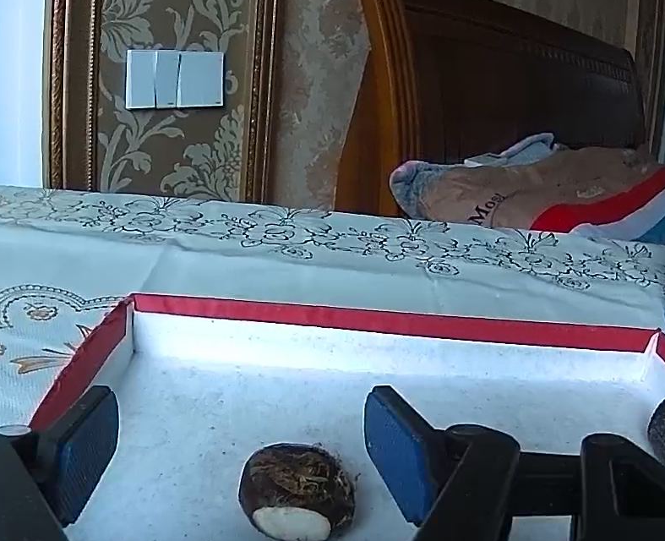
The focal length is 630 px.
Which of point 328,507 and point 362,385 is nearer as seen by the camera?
point 328,507

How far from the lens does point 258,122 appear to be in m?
1.065

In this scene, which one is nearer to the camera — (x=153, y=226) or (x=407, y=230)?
(x=153, y=226)

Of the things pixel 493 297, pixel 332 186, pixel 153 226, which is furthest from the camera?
pixel 332 186

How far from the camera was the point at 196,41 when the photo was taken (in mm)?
923

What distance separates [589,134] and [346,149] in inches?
44.59

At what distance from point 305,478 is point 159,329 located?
138mm

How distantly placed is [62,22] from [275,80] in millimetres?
449

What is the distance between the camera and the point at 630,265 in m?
0.580

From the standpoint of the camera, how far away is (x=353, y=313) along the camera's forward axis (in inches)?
13.17

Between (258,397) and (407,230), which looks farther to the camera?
(407,230)

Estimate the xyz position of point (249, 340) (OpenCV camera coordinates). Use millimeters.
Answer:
(-43, 36, 327)

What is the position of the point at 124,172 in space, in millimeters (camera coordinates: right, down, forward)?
(-310, -148, 907)

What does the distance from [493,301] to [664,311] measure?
0.160m

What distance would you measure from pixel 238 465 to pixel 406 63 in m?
1.078

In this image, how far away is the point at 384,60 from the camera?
46.18 inches

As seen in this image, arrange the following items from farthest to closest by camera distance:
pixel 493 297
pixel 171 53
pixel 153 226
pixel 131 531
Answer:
pixel 171 53, pixel 153 226, pixel 493 297, pixel 131 531

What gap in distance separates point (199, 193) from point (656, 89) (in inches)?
109.28

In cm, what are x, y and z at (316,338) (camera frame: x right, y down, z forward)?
(-0.8, 3.6, 33.1)

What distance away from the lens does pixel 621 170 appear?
161.4 centimetres

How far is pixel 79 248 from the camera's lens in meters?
0.459

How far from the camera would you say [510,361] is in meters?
0.342

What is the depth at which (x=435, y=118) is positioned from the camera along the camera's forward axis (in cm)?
128.5
